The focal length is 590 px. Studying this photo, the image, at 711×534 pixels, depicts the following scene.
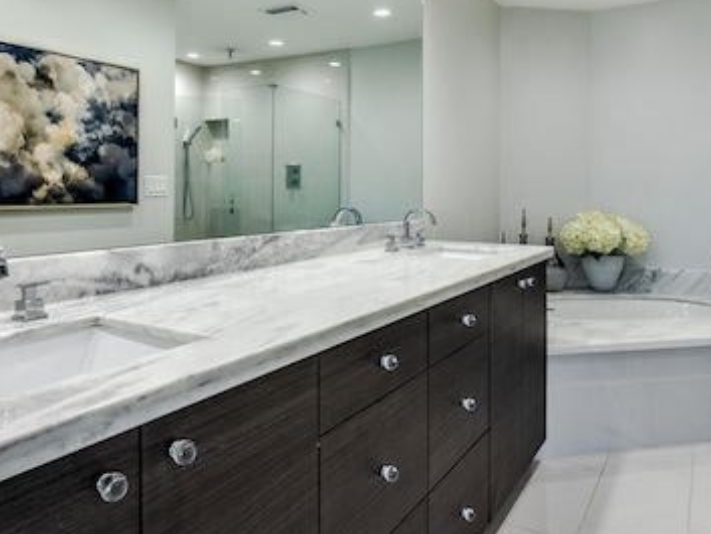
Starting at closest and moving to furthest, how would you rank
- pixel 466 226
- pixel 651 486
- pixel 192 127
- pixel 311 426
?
pixel 311 426
pixel 192 127
pixel 651 486
pixel 466 226

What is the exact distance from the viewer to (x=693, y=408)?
9.21 feet

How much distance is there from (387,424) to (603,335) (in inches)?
75.2

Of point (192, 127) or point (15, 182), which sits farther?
point (192, 127)

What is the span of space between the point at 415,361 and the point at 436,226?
1698 mm

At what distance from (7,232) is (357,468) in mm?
864

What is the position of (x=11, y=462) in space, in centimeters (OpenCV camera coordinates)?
(-33, 19, 59)

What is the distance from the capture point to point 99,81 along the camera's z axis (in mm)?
1343

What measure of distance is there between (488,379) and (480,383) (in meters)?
0.08

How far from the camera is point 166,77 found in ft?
5.01

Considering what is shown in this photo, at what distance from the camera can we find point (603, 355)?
106 inches

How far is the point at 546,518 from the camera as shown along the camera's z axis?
86.0 inches

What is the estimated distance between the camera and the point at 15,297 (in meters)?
1.24

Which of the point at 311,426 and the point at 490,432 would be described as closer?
the point at 311,426

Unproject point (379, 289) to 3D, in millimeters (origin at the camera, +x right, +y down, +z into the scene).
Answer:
(59, 49, 1471)

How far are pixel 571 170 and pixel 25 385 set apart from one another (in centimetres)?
361

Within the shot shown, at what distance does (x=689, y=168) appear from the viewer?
367 cm

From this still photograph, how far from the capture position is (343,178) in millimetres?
2454

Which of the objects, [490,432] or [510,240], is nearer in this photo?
[490,432]

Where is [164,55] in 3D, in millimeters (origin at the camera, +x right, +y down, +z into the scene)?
(-508, -563, 1506)

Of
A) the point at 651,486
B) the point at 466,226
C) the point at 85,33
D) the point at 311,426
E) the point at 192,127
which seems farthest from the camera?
the point at 466,226

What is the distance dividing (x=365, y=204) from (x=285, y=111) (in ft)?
2.28

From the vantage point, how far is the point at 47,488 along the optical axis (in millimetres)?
645
